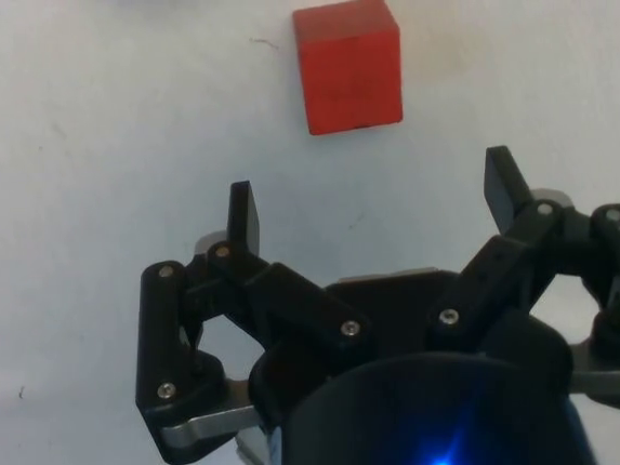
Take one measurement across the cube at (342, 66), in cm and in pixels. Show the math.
Real span ≈ 4.9 cm
Edge pixels: (300, 72), (400, 58)
Span in the image = √((400 - 300)² + (72 - 58)²) = 101 px
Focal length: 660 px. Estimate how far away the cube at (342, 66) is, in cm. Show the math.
Distance = focal length · real span / span in the image = 660 · 4.9 / 101 = 32.0 cm
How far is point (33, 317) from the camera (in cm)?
47.7
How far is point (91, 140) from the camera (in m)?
0.39
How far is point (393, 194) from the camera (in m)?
0.43
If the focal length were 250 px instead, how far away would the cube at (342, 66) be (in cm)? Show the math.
Distance = focal length · real span / span in the image = 250 · 4.9 / 101 = 12.1 cm
